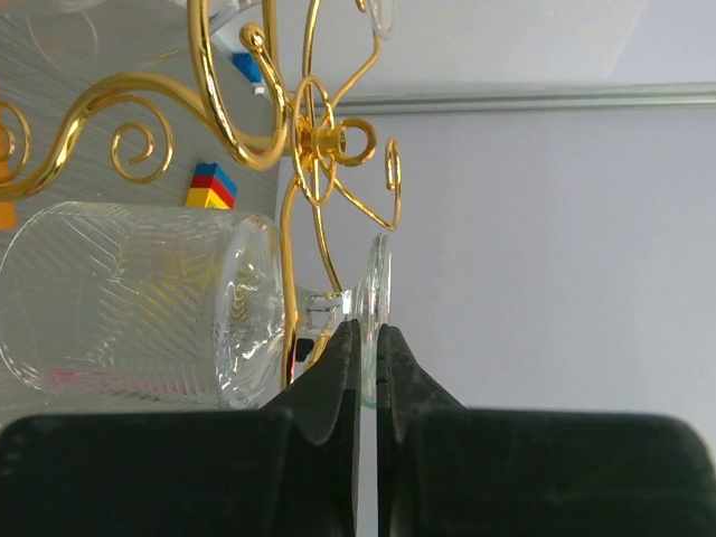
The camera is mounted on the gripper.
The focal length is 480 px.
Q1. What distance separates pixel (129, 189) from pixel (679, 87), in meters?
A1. approximately 0.853 m

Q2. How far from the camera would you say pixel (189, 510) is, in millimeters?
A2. approximately 30 mm

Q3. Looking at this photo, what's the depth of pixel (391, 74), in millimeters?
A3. approximately 824 mm

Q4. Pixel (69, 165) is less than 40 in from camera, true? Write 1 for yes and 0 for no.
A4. 1

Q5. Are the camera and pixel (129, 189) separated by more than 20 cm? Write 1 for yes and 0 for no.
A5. 1

